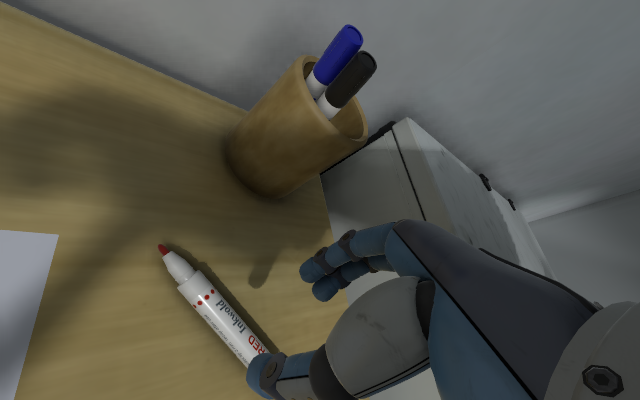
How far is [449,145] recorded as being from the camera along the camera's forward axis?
0.486 m

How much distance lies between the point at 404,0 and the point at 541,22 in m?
0.167

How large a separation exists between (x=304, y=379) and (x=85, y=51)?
0.845ft

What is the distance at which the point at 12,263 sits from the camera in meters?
0.127

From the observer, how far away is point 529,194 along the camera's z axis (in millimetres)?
950

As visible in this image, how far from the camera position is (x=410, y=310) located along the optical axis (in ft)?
0.233

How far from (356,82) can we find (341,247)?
9.9 centimetres

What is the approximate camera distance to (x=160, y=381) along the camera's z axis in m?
0.148

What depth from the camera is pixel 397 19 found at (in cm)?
24.2

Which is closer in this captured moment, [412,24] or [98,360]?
[98,360]

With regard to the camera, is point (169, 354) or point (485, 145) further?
point (485, 145)

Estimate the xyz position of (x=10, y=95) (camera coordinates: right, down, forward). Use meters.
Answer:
(-0.177, -0.060, 0.152)

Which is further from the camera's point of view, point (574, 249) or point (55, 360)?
point (574, 249)

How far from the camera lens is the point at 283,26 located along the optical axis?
0.227m

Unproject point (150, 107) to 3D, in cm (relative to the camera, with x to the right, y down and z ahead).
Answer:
(-13.5, -7.4, 21.1)

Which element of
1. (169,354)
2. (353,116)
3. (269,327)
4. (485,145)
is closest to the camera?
(169,354)

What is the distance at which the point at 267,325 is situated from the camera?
0.208 m

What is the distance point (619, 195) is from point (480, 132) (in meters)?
1.522

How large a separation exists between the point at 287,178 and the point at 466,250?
0.566 ft

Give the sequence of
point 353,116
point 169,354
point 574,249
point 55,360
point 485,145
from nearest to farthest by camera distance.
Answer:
1. point 55,360
2. point 169,354
3. point 353,116
4. point 485,145
5. point 574,249

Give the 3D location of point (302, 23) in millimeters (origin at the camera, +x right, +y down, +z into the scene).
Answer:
(-15, -152, 228)

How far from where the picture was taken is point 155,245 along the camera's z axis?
17.4 centimetres
